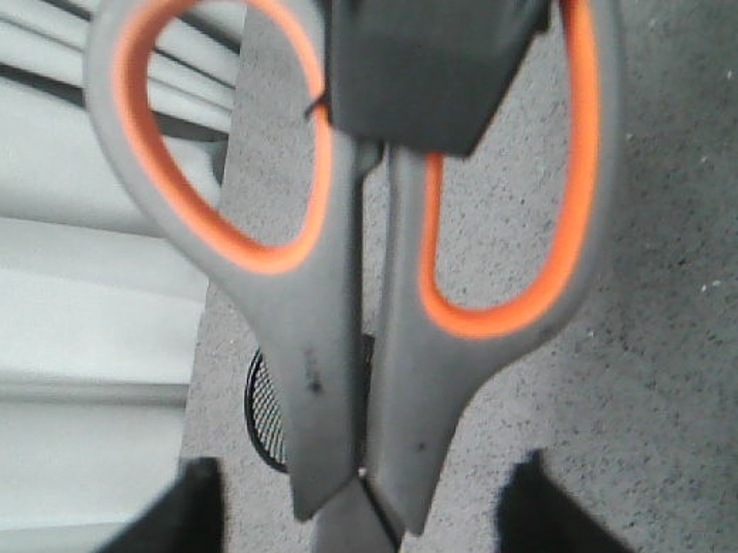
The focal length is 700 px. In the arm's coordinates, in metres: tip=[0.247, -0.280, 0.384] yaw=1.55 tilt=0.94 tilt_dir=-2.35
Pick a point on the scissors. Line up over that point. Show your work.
Scissors: pixel (351, 284)
Where the gripper would land: (361, 511)
Error right in the image ≈ 0.018 m
Error up in the image ≈ 0.030 m
Image right, in the arm's axes = (cos(yaw), sin(yaw)) = (cos(1.55), sin(1.55)) = (0.021, 1.000)
Image up, in the arm's axes = (-sin(yaw), cos(yaw)) = (-1.000, 0.021)
Move = error right × image right + error up × image up = 0.018 × (0.021, 1.000) + 0.030 × (-1.000, 0.021) = (-0.030, 0.019) m
Target = tip + move = (0.247, -0.280) + (-0.030, 0.019) = (0.217, -0.261) m
Length of the move = √((-0.030)² + 0.019²) = 0.036 m
Already lined up (within 0.02 m)? 0.036 ≥ 0.02, so no
